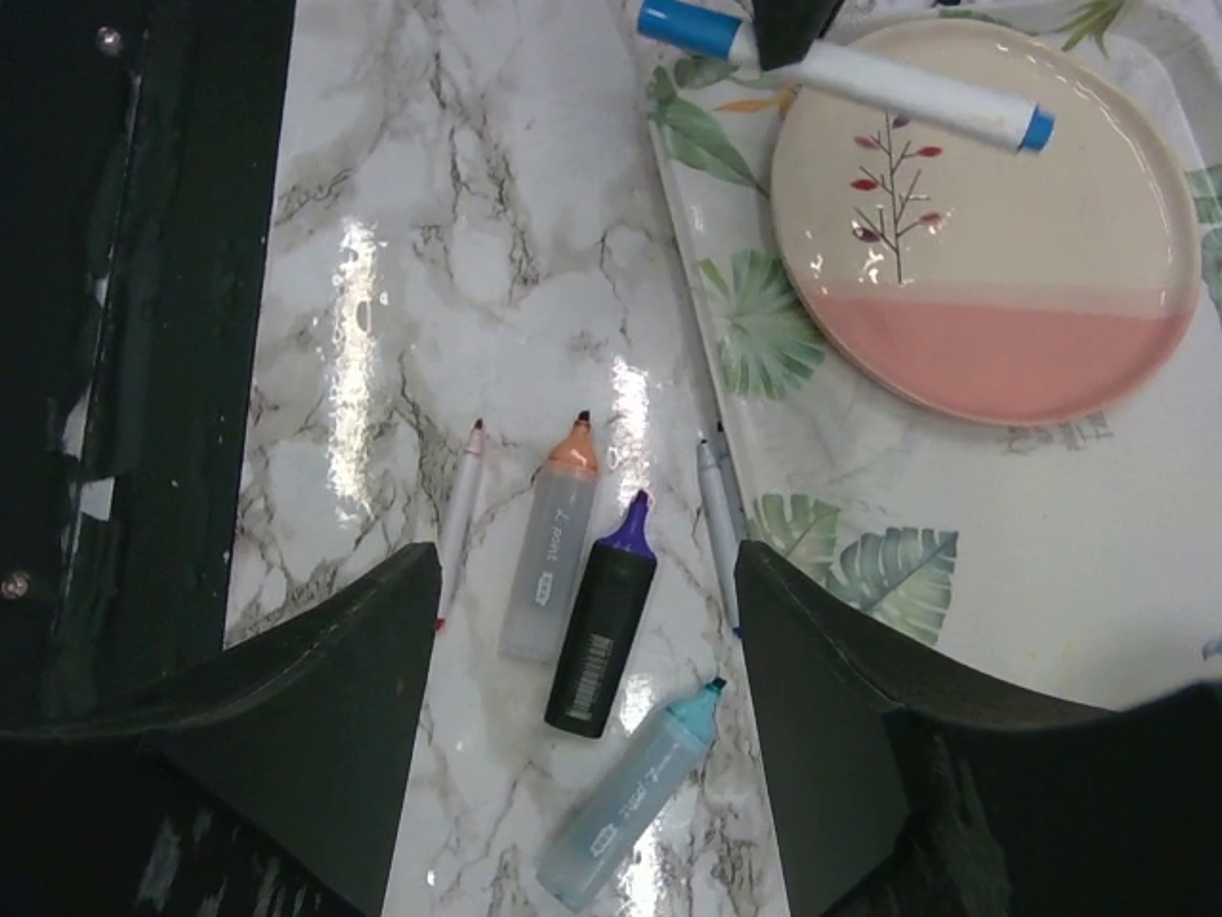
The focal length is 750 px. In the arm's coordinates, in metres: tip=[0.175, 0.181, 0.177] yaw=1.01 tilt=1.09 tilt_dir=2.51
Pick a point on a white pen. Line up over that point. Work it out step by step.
White pen: pixel (461, 507)
Where the gripper would land: (546, 595)
Offset right in the picture ≈ -0.035 m
Offset up in the picture ≈ 0.036 m
Picture right, in the arm's axes = (cos(yaw), sin(yaw)) = (cos(1.01), sin(1.01)) = (0.532, 0.847)
Picture up, in the arm's axes = (-sin(yaw), cos(yaw)) = (-0.847, 0.532)
Move = offset right * picture right + offset up * picture up = -0.035 * (0.532, 0.847) + 0.036 * (-0.847, 0.532) = (-0.049, -0.010) m
Goal = tip + move = (0.175, 0.181) + (-0.049, -0.010) = (0.126, 0.171) m
Length of the move = sqrt((-0.049)^2 + (-0.010)^2) = 0.050 m
Lined up before the move (within 0.02 m)? 0.050 >= 0.02, so no
